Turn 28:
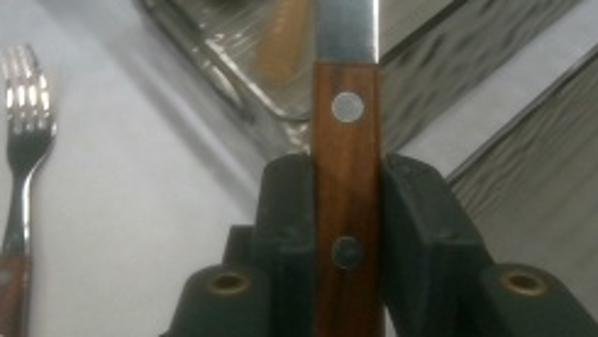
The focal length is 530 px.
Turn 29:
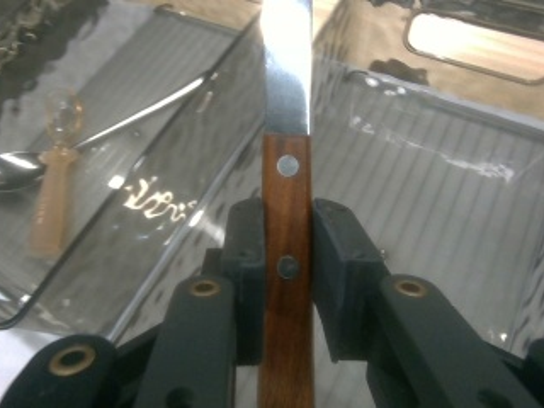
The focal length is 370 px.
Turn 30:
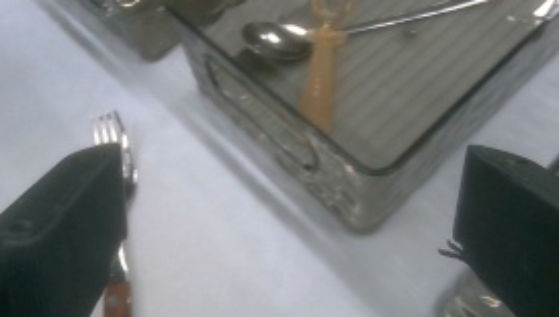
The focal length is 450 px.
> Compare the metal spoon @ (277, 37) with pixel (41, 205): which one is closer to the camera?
pixel (41, 205)
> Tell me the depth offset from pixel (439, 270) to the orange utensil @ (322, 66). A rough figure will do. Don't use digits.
five centimetres
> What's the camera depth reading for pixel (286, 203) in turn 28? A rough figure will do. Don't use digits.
eight centimetres
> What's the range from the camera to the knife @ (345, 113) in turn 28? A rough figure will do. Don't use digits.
nine centimetres
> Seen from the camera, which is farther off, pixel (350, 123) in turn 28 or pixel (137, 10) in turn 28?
pixel (137, 10) in turn 28
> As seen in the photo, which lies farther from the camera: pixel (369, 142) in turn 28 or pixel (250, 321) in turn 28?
pixel (369, 142) in turn 28
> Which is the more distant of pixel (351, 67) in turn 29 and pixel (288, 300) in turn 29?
pixel (351, 67) in turn 29
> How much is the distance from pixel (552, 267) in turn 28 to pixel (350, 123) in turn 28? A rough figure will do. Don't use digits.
fifteen centimetres
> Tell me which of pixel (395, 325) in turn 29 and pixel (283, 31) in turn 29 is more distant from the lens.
pixel (283, 31) in turn 29
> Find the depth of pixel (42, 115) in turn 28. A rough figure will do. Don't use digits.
twenty-six centimetres
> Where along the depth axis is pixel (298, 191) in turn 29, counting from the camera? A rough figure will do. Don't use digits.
nine centimetres
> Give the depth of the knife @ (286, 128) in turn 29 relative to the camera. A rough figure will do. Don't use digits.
nine centimetres
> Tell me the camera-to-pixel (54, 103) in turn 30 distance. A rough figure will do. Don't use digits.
thirty centimetres
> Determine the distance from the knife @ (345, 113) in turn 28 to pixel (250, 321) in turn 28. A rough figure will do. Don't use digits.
four centimetres
